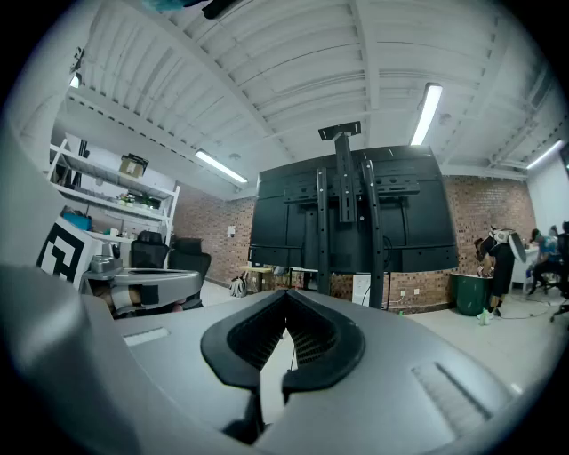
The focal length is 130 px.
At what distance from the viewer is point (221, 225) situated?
371.1cm

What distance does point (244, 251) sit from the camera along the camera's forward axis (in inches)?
124.28

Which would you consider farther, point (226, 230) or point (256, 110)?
point (226, 230)

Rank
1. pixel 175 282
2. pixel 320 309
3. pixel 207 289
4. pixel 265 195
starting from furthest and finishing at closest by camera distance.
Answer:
pixel 207 289
pixel 265 195
pixel 175 282
pixel 320 309

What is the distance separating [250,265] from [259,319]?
8.102 ft

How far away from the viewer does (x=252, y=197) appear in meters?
3.414

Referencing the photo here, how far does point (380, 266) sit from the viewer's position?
41.3cm

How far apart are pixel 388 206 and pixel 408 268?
29.5 cm

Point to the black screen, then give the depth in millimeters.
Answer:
(347, 221), 537 millimeters

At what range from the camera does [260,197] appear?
0.917m

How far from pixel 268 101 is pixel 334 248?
75.65 inches

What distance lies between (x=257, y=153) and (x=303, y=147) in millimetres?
831

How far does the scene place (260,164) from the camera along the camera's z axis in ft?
8.128

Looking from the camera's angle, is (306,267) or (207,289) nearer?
(306,267)

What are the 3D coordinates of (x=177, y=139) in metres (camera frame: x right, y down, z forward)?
(-1.990, -1.573, 1.790)

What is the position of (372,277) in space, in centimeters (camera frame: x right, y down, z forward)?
(31.5, 19.1, 42.6)

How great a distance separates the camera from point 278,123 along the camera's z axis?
5.591 ft

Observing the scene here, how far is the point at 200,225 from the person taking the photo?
420.3 centimetres
